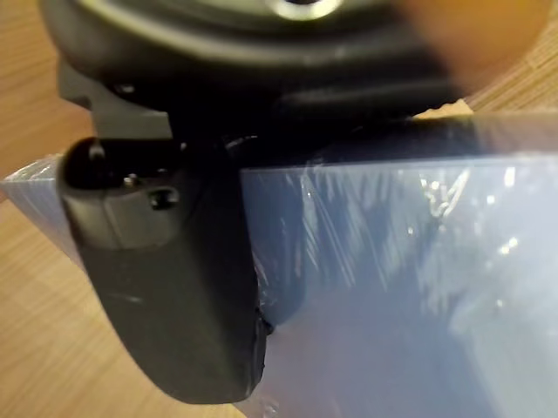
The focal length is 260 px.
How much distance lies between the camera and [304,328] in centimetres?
8.8

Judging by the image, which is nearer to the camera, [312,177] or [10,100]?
[312,177]

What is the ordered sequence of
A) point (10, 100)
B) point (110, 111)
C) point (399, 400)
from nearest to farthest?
point (110, 111) → point (399, 400) → point (10, 100)

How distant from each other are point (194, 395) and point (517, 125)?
9.9cm

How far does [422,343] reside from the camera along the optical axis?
0.07 meters

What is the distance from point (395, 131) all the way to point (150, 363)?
0.08 metres

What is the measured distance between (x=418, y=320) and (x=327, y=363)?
0.146ft

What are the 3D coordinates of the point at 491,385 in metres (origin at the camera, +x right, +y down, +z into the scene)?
(0.055, 0.046, 0.069)

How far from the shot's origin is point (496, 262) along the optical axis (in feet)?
0.17

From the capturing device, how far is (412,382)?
8.2 centimetres

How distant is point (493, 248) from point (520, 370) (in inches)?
1.51

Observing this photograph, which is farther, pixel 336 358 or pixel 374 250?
pixel 336 358

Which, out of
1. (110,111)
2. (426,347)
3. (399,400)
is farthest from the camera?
(399,400)

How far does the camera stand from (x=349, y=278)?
68 mm

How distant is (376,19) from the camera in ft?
0.13

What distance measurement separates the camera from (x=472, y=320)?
2.37 inches

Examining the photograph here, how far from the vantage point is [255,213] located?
0.07m

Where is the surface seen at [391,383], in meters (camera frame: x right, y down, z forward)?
(0.035, 0.057, 0.087)

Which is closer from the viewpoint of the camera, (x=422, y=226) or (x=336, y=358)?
(x=422, y=226)

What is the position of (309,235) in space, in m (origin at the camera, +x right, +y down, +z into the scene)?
(0.006, 0.006, 0.066)

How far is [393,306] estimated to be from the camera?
6.7cm

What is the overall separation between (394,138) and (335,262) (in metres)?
0.03

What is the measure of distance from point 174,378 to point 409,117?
0.09 m
